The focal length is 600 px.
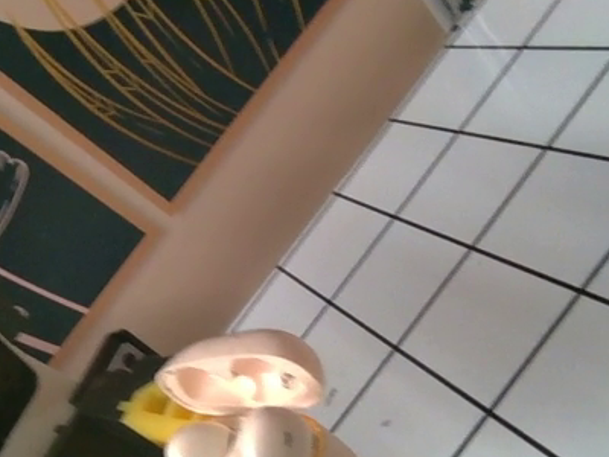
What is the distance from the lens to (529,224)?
1.541 feet

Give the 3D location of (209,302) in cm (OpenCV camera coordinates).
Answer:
(-11.4, 8.8, 70.6)

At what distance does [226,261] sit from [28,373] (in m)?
0.52

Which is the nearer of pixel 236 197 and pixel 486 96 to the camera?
pixel 486 96

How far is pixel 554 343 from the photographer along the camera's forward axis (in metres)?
0.40

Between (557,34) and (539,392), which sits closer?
(539,392)

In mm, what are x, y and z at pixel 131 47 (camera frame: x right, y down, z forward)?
(-172, -179, 599)

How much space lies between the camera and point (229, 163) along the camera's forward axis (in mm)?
679

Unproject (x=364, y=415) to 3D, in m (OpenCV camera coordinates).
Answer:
(0.046, 0.144, 0.460)

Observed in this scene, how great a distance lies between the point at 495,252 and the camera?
0.47 m

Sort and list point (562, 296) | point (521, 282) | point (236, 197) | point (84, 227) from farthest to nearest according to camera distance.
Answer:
point (236, 197) → point (84, 227) → point (521, 282) → point (562, 296)

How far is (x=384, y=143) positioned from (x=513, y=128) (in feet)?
0.49

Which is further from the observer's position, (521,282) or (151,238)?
(151,238)

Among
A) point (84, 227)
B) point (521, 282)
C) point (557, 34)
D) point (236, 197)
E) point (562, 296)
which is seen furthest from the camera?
point (236, 197)

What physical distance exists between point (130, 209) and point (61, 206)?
71 mm

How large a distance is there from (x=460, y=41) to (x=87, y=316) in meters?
0.50

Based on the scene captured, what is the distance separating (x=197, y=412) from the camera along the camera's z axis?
0.560ft

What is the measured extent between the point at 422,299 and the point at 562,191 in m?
0.13

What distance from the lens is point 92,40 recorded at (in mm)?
579

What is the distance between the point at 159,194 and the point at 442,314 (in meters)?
0.34

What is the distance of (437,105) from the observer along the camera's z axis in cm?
63.1

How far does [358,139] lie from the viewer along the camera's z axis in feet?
2.46

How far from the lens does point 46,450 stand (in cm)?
18.2
